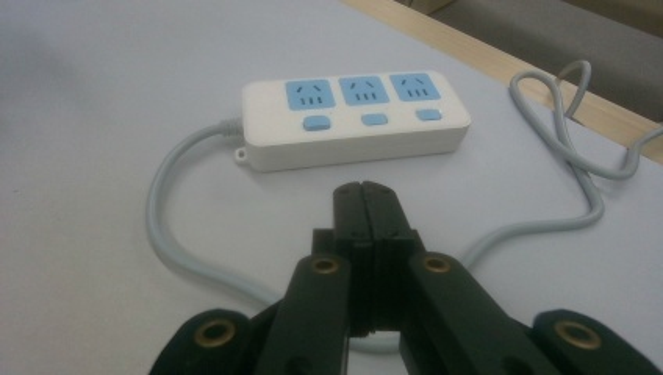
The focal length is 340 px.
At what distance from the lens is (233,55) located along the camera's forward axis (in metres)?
0.334

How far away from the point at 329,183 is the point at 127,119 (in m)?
0.173

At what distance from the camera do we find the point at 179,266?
0.657ft

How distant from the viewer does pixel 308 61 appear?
33.4 cm

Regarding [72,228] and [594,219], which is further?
[594,219]

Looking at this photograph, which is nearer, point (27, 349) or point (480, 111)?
point (27, 349)

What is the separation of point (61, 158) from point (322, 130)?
191 mm

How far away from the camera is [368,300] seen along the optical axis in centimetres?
8.2

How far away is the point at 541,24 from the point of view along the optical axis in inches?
66.94

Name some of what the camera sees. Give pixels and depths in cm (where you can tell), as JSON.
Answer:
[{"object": "power strip", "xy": [352, 119], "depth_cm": 24.3}, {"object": "cable", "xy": [576, 99]}]

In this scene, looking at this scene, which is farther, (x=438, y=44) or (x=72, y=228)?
(x=438, y=44)

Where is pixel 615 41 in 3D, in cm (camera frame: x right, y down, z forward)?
(138.2, -71.0, 164.1)

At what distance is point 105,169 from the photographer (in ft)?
0.792

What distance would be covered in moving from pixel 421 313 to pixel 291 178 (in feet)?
0.620

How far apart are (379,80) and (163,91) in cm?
18.7

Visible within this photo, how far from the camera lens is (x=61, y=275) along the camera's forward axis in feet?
0.636

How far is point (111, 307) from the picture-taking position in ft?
0.608

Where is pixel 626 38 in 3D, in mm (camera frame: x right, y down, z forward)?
(1457, -737, 1668)
